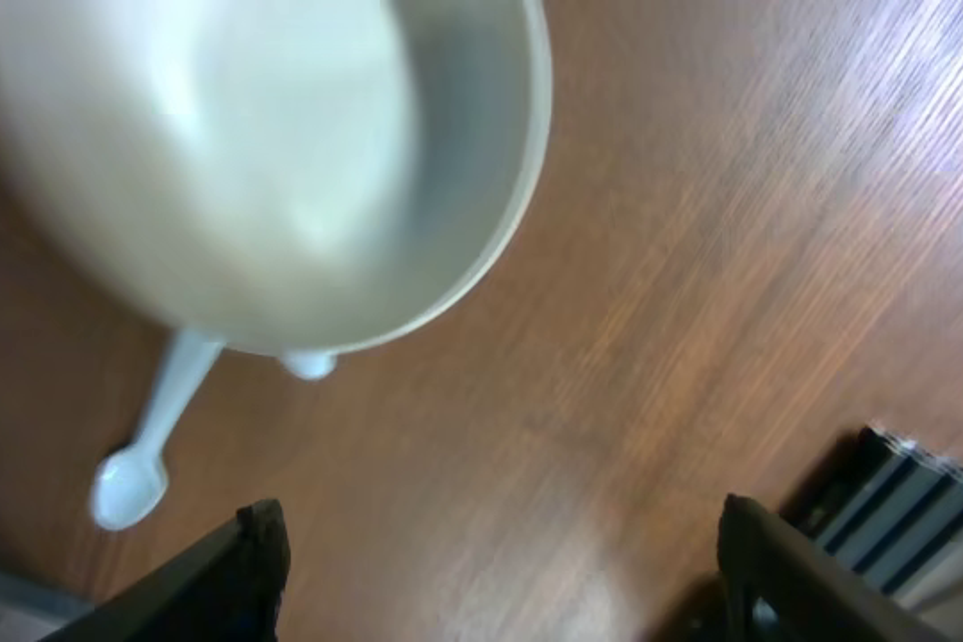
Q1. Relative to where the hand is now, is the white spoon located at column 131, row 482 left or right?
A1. Left for the white spoon located at column 131, row 482.

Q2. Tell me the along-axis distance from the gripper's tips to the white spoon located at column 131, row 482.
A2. 0.177m from the fingertips.

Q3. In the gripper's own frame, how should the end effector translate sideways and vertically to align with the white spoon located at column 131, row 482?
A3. Move 0.198m left and 0.142m down.

